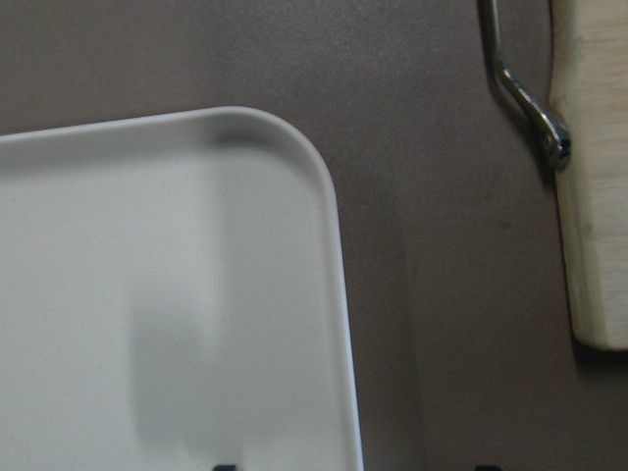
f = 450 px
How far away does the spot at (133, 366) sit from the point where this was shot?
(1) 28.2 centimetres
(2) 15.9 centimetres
(2) 15.9 centimetres
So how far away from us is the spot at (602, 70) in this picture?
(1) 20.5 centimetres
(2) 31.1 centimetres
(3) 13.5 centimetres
(3) 13.5 centimetres
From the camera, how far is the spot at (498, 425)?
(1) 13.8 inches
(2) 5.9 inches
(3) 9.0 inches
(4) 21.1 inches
(2) 5.9 inches
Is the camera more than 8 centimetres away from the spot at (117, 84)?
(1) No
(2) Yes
(2) Yes
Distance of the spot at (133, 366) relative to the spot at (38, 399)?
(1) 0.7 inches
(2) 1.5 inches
(2) 1.5 inches
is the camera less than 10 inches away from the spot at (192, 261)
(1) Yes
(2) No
(1) Yes
